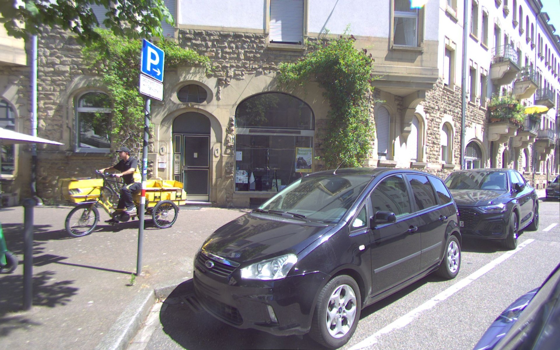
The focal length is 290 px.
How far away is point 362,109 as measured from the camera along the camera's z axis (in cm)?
1005

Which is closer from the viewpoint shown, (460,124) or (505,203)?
(505,203)

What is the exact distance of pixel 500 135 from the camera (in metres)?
18.0

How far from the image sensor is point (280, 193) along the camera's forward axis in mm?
4043

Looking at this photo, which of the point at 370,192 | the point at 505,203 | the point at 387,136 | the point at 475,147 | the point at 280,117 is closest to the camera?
the point at 370,192

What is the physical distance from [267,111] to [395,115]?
6.27m

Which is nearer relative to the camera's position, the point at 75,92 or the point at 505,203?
the point at 505,203

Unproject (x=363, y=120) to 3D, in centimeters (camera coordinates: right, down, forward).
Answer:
(289, -161, 958)

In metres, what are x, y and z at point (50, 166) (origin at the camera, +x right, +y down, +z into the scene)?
(-7.22, -0.15, 9.29)

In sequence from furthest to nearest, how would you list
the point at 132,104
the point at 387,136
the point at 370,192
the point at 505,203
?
1. the point at 387,136
2. the point at 132,104
3. the point at 505,203
4. the point at 370,192

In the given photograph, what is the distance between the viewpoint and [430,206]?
3.90 m

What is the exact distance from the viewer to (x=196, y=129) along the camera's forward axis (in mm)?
9952

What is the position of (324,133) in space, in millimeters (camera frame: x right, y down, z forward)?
(1649, -1266, 9894)

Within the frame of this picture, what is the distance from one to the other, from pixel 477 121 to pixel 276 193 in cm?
1756

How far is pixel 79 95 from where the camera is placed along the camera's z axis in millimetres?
9628

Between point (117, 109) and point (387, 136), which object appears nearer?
point (117, 109)

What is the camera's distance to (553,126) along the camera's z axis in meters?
31.5

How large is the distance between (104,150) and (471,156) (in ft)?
62.4

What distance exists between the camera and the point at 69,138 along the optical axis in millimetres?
9364

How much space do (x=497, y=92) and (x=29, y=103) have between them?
78.5 ft

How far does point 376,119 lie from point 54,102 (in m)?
10.8

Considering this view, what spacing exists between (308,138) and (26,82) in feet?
32.2

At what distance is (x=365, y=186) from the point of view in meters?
3.28
